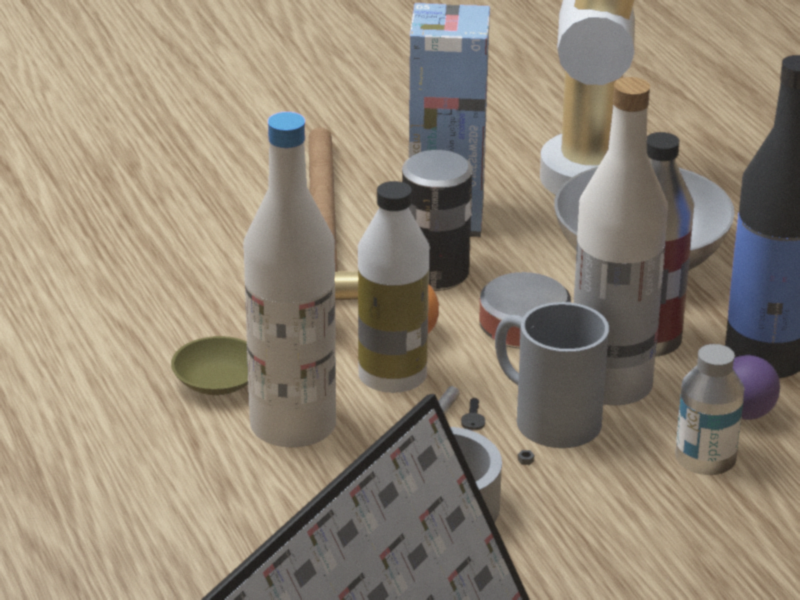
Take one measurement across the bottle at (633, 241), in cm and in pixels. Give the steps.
Actual size ≈ 7.4 cm
Edge pixels: (577, 238), (664, 244)
Size in pixels = sqrt((664 - 577)^2 + (244 - 238)^2) = 87 px
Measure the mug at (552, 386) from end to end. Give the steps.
Actual size ≈ 12.5 cm
Edge pixels: (552, 303), (552, 447)
Size in pixels = 447 - 303 = 144 px
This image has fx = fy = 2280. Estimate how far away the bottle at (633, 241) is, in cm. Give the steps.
Depth = focal length * actual size / size in pixels = 2280 * 7.4 / 87 = 193.9 cm
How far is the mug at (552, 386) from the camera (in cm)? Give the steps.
Depth = focal length * actual size / size in pixels = 2280 * 12.5 / 144 = 197.9 cm
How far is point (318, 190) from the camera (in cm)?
229.2
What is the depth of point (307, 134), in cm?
243.9
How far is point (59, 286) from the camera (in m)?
2.186
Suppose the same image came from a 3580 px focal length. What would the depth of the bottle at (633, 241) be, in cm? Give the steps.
Depth = focal length * actual size / size in pixels = 3580 * 7.4 / 87 = 304.5 cm
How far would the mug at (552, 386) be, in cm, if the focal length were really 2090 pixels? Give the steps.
Depth = focal length * actual size / size in pixels = 2090 * 12.5 / 144 = 181.4 cm
